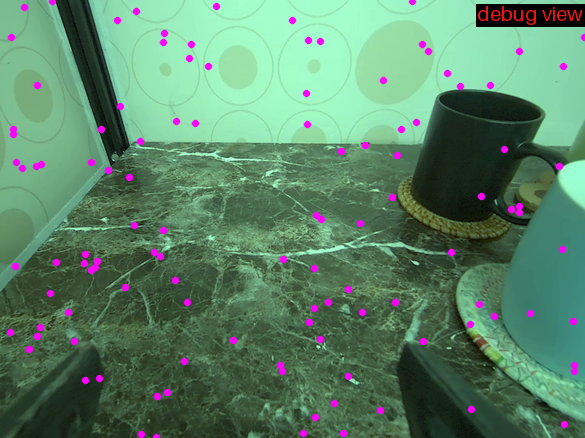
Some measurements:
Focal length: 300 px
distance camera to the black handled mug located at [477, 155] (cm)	26.2
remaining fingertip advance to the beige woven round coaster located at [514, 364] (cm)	6.0
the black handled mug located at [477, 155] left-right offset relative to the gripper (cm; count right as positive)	+20.0
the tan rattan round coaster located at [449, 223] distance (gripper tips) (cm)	28.1
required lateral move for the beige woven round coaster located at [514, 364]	right
